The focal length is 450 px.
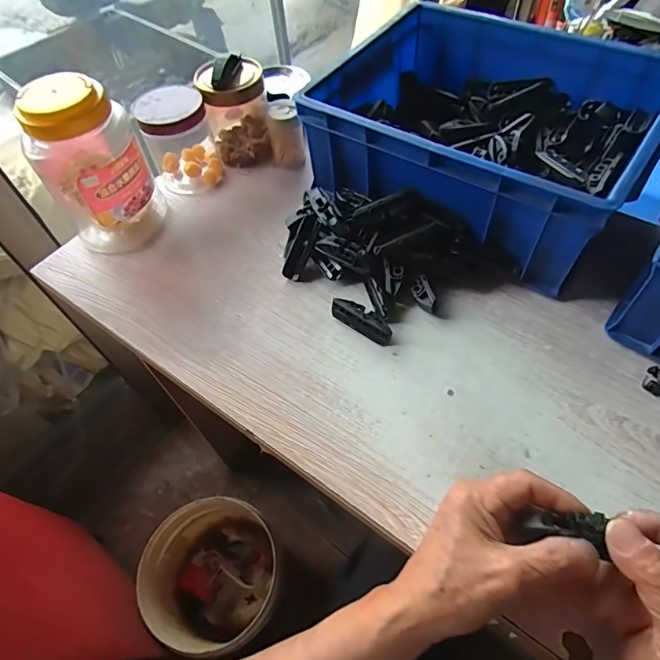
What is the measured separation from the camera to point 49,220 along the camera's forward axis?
89.2cm

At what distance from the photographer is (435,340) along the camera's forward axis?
0.45 meters

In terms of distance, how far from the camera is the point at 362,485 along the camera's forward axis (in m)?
0.37

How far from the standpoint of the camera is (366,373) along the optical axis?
43.6 centimetres

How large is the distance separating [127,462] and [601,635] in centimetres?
113.3

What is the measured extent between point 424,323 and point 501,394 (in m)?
0.10

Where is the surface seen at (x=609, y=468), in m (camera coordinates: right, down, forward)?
(0.234, 0.117, 0.369)

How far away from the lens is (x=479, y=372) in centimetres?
42.9

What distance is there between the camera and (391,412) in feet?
1.35

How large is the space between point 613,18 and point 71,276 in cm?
162.6

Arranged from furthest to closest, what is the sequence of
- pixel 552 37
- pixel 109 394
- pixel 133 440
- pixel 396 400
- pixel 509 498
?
1. pixel 109 394
2. pixel 133 440
3. pixel 552 37
4. pixel 396 400
5. pixel 509 498

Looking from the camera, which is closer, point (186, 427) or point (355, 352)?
point (355, 352)

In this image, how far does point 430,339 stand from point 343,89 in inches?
12.48

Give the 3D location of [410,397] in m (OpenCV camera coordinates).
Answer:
(0.076, 0.065, 0.420)

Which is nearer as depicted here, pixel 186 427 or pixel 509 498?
pixel 509 498

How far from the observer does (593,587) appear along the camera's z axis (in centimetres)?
29.3

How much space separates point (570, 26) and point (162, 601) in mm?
1961

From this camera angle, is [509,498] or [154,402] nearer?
[509,498]

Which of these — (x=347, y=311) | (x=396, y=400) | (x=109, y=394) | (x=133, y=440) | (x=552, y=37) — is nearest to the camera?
(x=396, y=400)

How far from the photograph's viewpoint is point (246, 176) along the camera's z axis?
0.63m

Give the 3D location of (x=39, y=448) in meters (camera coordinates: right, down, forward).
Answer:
(-0.741, 0.304, 1.120)

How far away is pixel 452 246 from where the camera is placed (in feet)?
1.54

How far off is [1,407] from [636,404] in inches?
47.82
